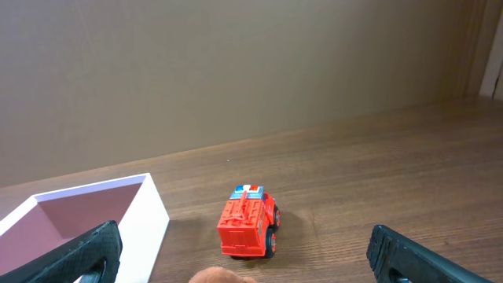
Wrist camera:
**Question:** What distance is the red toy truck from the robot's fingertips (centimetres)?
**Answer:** 19.1 cm

